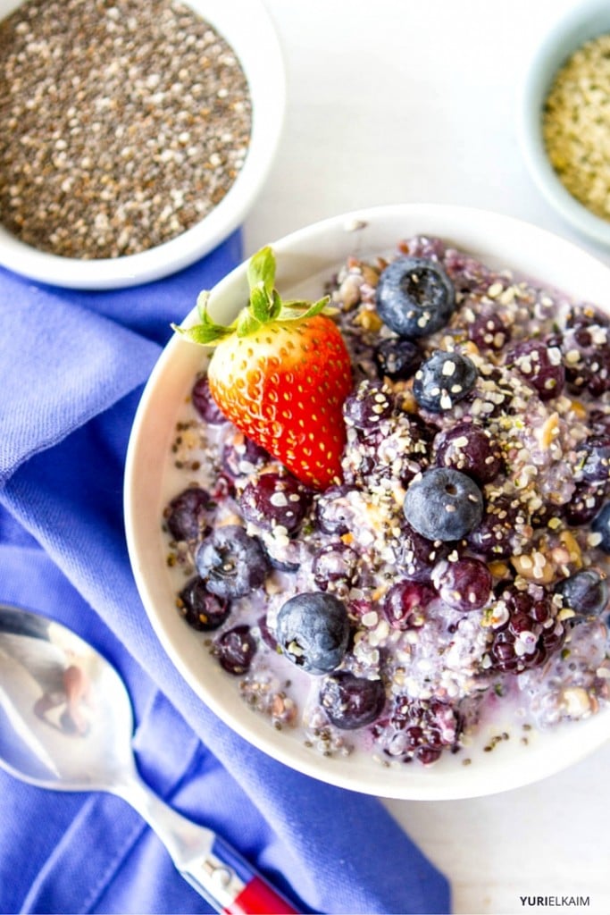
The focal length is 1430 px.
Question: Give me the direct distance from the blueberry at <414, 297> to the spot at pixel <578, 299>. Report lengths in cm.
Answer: 4.1 centimetres

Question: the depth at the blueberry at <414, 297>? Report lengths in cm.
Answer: 29.9 centimetres

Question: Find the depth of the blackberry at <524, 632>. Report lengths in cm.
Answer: 28.1 centimetres

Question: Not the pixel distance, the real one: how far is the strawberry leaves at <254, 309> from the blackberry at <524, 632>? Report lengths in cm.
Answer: 8.3 centimetres

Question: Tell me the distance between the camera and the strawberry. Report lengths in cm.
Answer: 28.6 centimetres

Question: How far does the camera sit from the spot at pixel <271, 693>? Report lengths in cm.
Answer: 30.6 centimetres

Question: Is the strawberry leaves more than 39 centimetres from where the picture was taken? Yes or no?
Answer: no

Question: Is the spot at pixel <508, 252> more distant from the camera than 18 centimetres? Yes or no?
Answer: yes

